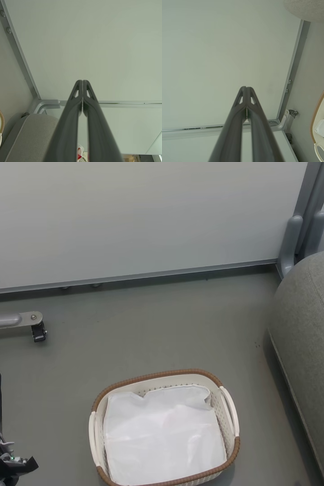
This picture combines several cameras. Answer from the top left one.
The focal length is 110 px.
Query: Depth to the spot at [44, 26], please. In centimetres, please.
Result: 57.2 cm.
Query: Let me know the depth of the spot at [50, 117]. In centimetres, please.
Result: 70.0 cm.
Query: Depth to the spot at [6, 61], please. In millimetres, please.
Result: 638 mm.
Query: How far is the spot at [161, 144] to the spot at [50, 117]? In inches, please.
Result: 51.9 in.
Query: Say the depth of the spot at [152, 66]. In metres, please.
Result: 0.651 m.
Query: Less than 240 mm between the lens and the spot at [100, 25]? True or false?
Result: False.
